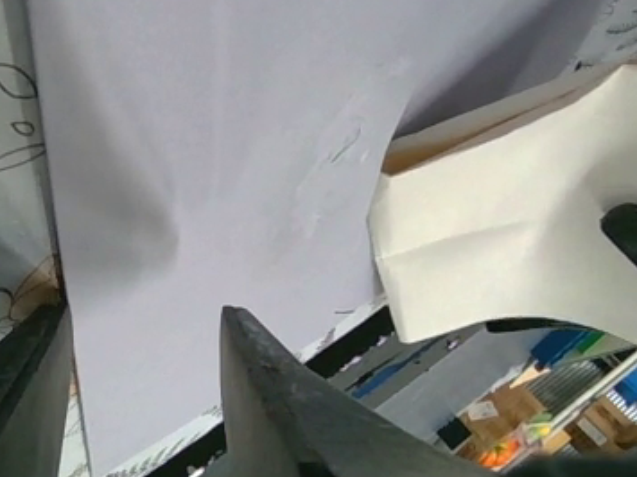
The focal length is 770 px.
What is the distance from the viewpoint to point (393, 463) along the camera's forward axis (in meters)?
0.08

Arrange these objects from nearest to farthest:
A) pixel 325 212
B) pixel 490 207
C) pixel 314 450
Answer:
pixel 314 450, pixel 325 212, pixel 490 207

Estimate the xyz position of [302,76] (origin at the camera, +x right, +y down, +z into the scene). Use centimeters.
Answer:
(-0.3, -2.9, 14.2)

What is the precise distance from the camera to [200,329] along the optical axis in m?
0.20

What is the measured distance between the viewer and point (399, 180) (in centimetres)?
20.6

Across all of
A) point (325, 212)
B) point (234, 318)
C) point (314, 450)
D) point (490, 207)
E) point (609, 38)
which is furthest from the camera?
point (609, 38)

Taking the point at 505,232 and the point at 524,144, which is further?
the point at 505,232

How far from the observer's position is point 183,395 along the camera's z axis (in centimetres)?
22.9

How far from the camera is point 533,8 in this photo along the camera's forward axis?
0.19 meters

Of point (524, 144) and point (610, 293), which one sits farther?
point (610, 293)

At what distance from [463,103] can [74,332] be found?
0.12 m

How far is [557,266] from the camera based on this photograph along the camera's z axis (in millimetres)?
259

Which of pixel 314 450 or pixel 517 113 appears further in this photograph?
pixel 517 113

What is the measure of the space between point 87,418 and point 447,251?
0.391 feet

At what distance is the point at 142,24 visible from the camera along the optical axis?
10.2 cm

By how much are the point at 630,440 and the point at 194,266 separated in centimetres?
442.8

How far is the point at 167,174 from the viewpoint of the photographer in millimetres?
134

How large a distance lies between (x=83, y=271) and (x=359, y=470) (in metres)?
0.08

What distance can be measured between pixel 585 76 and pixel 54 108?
0.450 ft

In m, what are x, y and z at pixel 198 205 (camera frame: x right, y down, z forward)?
(-0.024, -0.006, 0.150)

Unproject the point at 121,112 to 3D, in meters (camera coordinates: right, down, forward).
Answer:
(-0.030, -0.019, 0.113)

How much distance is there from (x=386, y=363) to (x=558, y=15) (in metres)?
0.22

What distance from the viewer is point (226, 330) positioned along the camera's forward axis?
134mm
